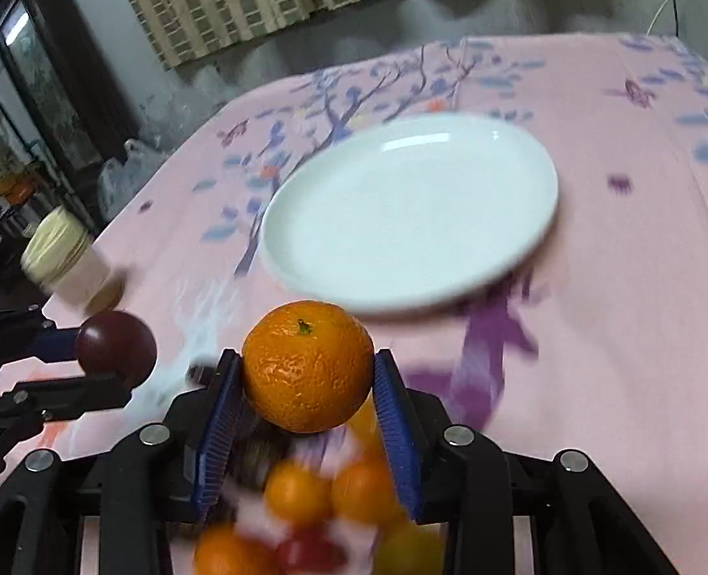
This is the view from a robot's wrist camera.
point (393, 252) distance to camera - 314 millimeters
point (125, 296) distance to camera - 405 millimeters
camera distance point (64, 73) minus point (567, 14) - 346 millimeters
foreground pick, point (547, 185) vs point (602, 393) - point (602, 393)
range to point (559, 29) - 794 millimeters
